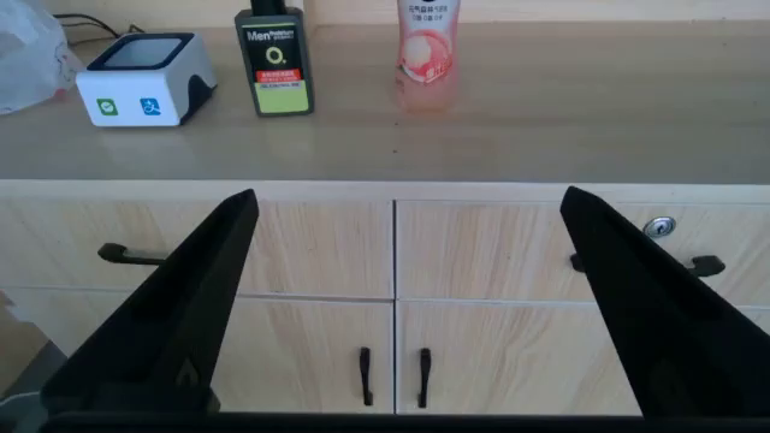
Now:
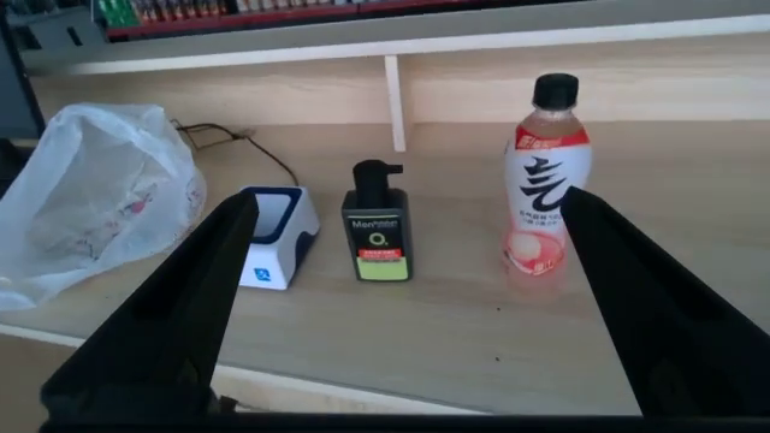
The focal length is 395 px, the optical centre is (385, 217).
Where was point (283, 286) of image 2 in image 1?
[175, 122]
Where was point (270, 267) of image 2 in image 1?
[158, 96]
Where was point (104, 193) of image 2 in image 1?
out of view
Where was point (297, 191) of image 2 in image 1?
[188, 35]
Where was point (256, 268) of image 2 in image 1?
[143, 99]
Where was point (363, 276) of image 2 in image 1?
[263, 109]
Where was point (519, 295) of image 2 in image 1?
[415, 119]
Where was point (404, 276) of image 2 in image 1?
[305, 106]
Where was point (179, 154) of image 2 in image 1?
[43, 21]
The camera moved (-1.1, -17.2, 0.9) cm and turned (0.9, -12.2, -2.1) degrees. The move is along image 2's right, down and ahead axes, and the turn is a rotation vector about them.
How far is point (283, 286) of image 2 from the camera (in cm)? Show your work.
In image 1: (175, 122)
Lens distortion: small
Without the rotation = (175, 122) rotated by (-0.9, 12.2, 2.1) degrees = (277, 130)
Shift in y = 130 − 286 = -156 px
Pixels from centre = 130 − 217 = -87 px
Depth = (focal length × move down − pixels from centre × move ahead) / shift = (395 × (-17.2) − (-87) × 0.9) / (-156) = (-6794 − (-78.3)) / (-156) = -6715.7 / (-156) = 43.0 cm
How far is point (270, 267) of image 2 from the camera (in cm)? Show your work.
In image 1: (158, 96)
Lens distortion: small
Without the rotation = (158, 96) rotated by (-0.9, 12.2, 2.1) degrees = (264, 107)
Shift in y = 107 − 267 = -160 px
Pixels from centre = 107 − 217 = -110 px
Depth = (focal length × move down − pixels from centre × move ahead) / shift = (395 × (-17.2) − (-110) × 0.9) / (-160) = (-6794 − (-99)) / (-160) = -6695 / (-160) = 41.8 cm
